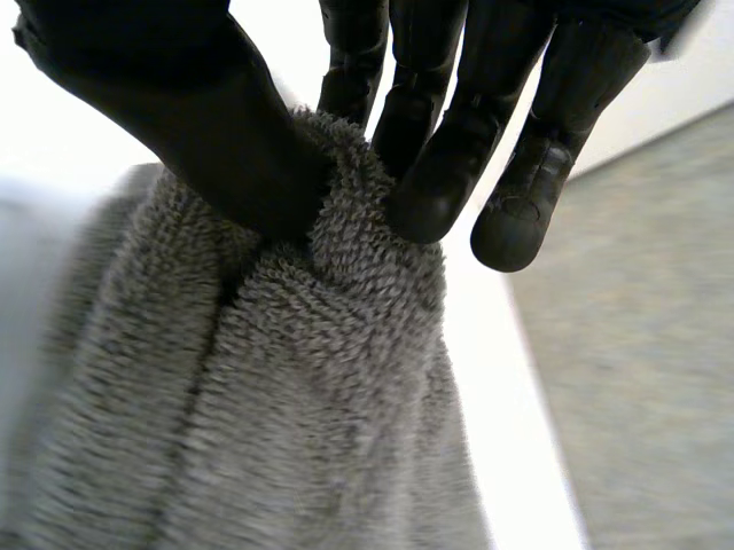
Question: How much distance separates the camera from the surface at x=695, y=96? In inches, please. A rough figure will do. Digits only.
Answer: 28

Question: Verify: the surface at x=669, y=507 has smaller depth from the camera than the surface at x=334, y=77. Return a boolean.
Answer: false

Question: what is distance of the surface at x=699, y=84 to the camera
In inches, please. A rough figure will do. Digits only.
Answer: 27

